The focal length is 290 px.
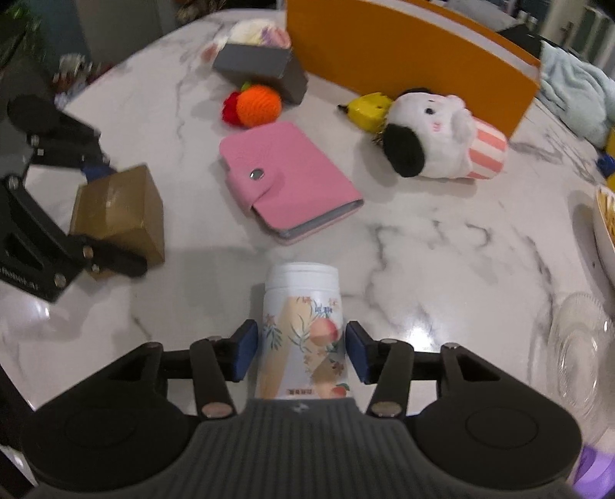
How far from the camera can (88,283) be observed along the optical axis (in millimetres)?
172

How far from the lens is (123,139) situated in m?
0.24

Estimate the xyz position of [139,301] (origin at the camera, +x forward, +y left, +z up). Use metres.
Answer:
(0.169, 0.110, -0.029)

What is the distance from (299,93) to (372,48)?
0.09m

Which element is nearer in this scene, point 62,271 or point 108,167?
point 62,271

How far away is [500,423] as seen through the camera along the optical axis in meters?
0.04

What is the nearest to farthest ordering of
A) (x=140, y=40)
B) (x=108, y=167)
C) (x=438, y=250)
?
(x=108, y=167)
(x=438, y=250)
(x=140, y=40)

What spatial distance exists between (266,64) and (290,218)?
145 mm

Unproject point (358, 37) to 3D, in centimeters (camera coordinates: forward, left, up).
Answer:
(23.0, -5.7, 23.0)

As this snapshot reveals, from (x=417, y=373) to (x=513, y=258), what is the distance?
0.620ft

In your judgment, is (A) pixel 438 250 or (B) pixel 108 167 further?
(A) pixel 438 250

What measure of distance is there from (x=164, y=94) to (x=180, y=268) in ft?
0.83

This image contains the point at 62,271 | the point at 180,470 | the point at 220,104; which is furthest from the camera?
the point at 220,104

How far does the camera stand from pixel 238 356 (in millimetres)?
101

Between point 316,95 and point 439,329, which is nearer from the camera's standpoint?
point 439,329

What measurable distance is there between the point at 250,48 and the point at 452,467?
0.956ft

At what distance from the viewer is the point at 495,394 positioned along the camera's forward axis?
53 millimetres

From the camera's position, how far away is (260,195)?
0.19 meters

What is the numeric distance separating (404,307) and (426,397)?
0.199 feet

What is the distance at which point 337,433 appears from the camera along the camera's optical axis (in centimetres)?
4.7

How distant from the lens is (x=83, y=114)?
0.28 metres

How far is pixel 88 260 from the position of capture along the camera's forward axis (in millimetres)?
123

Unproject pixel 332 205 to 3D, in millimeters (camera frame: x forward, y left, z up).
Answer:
(186, -19, 35)
